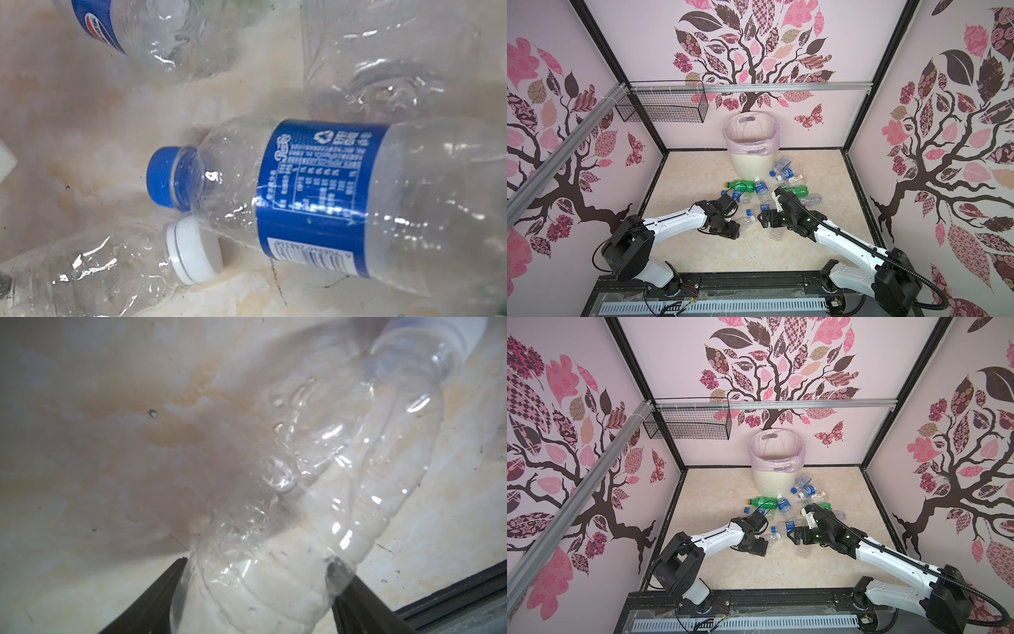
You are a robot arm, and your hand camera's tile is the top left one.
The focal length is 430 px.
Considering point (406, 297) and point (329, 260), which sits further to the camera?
point (406, 297)

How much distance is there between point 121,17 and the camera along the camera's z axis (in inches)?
8.74

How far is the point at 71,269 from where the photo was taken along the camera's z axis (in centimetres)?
20.4

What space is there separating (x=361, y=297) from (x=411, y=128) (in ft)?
0.248

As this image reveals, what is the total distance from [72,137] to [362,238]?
214 millimetres

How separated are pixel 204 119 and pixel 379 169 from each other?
12.3 cm

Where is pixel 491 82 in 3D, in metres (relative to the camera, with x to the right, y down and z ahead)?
(0.097, -0.027, 0.207)

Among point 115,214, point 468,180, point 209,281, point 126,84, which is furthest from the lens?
point 126,84

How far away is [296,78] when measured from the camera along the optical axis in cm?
24.0

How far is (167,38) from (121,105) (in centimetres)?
8.3

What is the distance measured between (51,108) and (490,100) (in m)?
0.265

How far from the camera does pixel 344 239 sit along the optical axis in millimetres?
159

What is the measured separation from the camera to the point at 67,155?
0.287 metres

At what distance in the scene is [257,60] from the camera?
0.823 ft

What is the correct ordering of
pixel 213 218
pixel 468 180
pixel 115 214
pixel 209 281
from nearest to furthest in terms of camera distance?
pixel 468 180
pixel 213 218
pixel 209 281
pixel 115 214

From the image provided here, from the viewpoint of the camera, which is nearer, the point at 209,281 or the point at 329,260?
the point at 329,260

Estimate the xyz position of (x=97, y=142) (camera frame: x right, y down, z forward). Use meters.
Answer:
(-0.105, -0.010, 0.280)

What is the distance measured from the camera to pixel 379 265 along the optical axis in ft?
0.527

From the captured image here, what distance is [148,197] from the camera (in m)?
0.255

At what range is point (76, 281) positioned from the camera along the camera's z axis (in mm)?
203

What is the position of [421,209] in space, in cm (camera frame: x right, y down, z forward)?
(5.5, 1.7, 15.6)

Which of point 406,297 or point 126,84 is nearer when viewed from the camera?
point 406,297

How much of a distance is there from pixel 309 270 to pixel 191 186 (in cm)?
7.0
